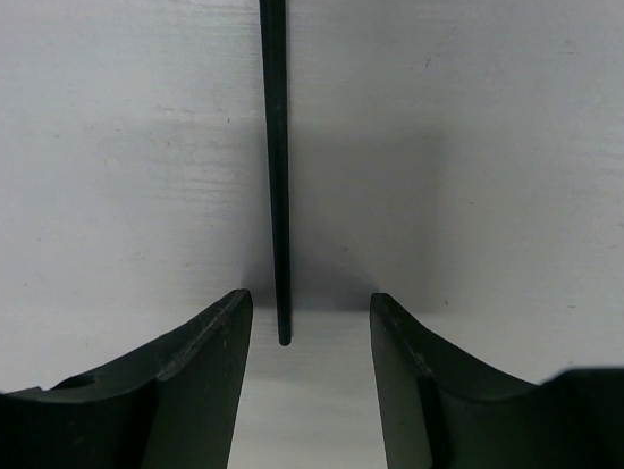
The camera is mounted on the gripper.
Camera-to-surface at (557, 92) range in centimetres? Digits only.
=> 11.3
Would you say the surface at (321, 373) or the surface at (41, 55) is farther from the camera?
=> surface at (321, 373)
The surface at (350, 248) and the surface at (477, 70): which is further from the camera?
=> surface at (350, 248)
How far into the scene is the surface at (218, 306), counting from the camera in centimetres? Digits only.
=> 12.7
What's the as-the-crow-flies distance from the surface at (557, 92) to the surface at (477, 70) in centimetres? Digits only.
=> 2.2
